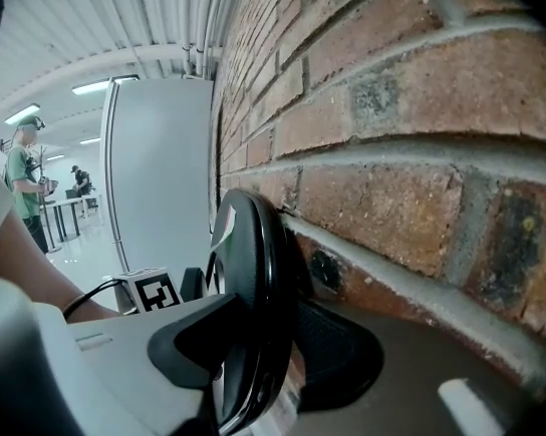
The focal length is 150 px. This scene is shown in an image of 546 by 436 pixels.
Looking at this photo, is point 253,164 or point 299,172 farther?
point 253,164

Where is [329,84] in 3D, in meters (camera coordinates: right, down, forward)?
(0.042, -0.096, 0.086)

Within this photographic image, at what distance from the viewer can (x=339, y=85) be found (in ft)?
0.258

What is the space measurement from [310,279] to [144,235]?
33.10 inches

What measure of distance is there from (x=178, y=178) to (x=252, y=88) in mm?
578

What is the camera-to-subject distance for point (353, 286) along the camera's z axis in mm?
83

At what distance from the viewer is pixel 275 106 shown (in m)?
0.163

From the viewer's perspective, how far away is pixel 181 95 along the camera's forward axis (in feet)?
1.758

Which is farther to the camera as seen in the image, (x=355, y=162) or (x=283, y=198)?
(x=283, y=198)

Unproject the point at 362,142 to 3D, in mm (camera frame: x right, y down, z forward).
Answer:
(51, -42, 74)

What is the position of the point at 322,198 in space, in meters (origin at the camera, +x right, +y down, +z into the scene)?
(0.036, -0.014, 0.108)

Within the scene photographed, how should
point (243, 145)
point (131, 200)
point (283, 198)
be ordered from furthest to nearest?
1. point (131, 200)
2. point (243, 145)
3. point (283, 198)

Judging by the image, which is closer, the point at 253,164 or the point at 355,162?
the point at 355,162

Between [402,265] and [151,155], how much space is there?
2.808 ft

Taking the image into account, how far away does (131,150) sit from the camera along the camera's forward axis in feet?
1.663

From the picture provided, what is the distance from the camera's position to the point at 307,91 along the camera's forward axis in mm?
108

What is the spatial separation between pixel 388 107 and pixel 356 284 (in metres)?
0.098

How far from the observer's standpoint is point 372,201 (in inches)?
2.85

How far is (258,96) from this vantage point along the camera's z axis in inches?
8.37

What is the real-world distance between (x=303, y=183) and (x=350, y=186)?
0.161 feet

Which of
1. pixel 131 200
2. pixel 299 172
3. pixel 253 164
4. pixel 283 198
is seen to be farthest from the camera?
pixel 131 200

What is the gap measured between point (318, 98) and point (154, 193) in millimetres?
784

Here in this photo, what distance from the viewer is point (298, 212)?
0.452 ft
